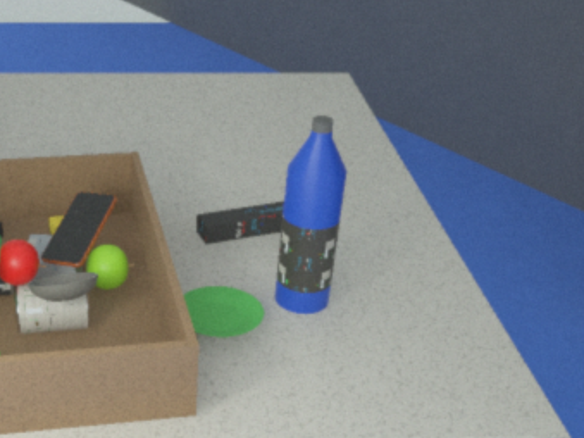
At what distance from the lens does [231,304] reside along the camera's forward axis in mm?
1413

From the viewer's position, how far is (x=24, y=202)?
158.7 cm

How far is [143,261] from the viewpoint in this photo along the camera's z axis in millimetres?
1507

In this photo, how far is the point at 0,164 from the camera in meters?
1.540

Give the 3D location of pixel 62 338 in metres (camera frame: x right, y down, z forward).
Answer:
(-0.344, 0.179, 1.291)

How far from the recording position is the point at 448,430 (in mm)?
1205

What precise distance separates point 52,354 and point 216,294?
39.7 cm

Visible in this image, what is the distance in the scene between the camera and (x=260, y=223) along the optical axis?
161.3cm

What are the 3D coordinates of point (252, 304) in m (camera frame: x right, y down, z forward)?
(-0.063, 0.135, 1.404)

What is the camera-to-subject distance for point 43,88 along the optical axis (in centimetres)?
219.1

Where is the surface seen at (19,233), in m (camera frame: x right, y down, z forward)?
(-0.491, 0.024, 1.553)

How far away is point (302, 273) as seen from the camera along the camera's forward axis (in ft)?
4.525

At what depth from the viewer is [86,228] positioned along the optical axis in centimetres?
141.0
